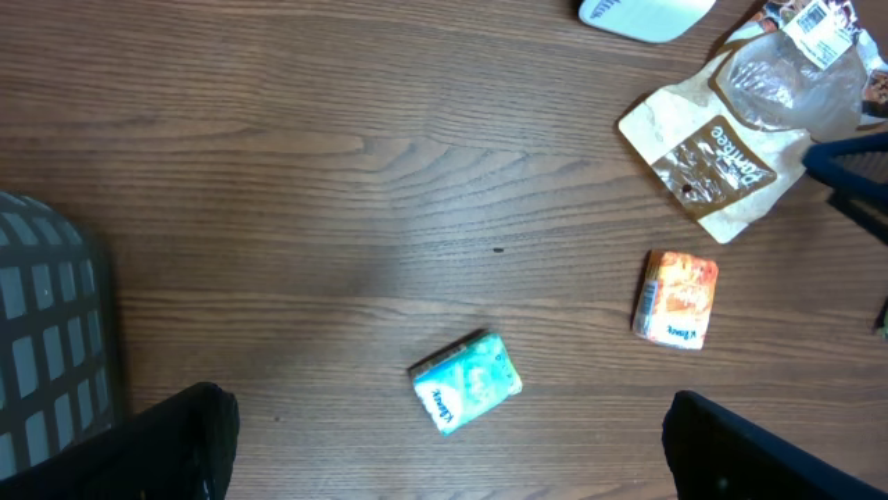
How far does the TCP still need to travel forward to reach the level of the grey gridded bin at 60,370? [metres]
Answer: 0.110 metres
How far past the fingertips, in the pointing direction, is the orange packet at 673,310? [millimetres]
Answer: 239 millimetres
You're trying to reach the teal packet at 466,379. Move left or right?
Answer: right
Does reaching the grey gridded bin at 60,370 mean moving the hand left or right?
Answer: left
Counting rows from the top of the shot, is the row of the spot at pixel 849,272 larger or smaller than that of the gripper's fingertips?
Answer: smaller
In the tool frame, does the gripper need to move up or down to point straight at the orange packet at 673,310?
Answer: down
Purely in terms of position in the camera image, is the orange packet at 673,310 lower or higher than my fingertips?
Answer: higher
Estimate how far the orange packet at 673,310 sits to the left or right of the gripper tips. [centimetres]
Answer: right: 18.6 centimetres
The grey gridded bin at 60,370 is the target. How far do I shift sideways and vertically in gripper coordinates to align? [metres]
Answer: left: 0.200 metres; down: 0.085 metres
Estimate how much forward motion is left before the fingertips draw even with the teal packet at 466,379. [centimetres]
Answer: 19.3 centimetres
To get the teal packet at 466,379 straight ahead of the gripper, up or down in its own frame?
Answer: down
